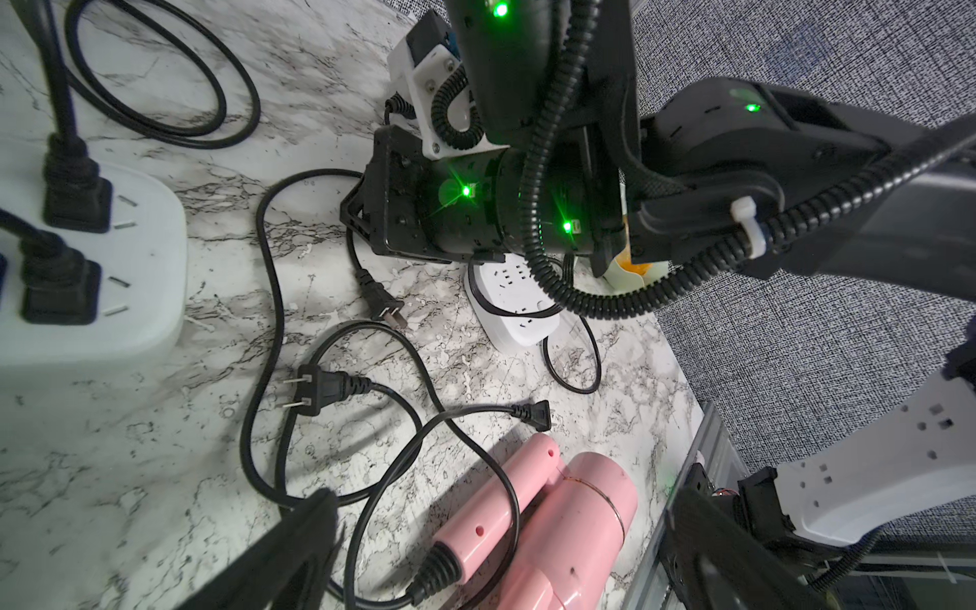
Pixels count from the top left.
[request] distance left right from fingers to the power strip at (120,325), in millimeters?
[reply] About 164 millimeters left.
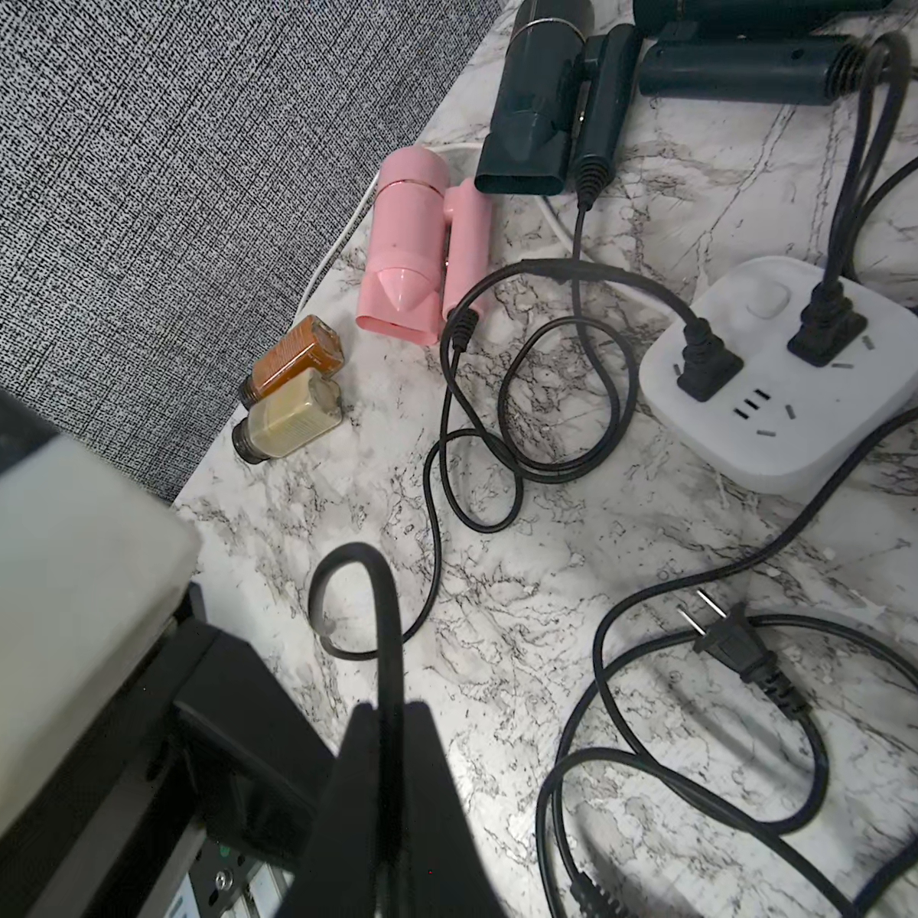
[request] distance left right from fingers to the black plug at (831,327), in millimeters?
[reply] About 193 millimeters right.
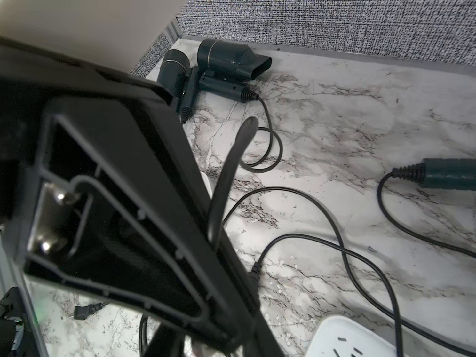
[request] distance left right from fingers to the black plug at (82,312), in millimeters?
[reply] About 225 millimeters left.
